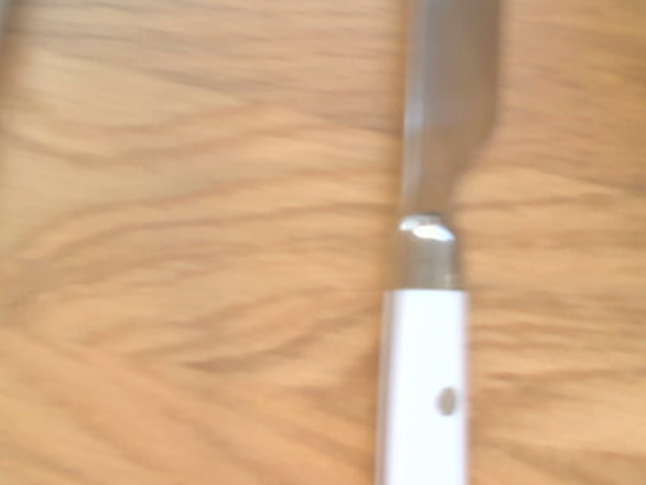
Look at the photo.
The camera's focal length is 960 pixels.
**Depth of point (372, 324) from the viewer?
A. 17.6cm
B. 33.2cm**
A

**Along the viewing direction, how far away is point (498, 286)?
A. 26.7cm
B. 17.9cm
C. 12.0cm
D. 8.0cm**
B

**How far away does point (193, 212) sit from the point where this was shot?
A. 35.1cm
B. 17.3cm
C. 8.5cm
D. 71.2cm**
B

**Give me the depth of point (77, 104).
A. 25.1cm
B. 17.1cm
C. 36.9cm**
B

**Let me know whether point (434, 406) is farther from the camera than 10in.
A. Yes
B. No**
B

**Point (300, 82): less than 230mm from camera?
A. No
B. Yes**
B

